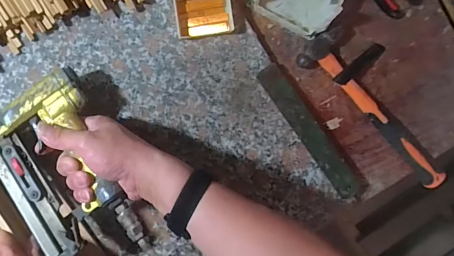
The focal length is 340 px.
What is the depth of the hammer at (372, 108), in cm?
48.5
